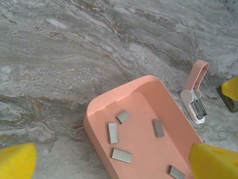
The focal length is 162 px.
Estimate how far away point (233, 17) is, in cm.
61.7
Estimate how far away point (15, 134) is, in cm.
17.8
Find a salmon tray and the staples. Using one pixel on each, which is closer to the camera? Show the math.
Salmon tray: at (119, 95), depth: about 24.5 cm
Staples: at (113, 132), depth: about 21.7 cm
Comparison: 21.7 < 24.5
Closer to the camera: staples
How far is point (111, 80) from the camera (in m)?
0.261
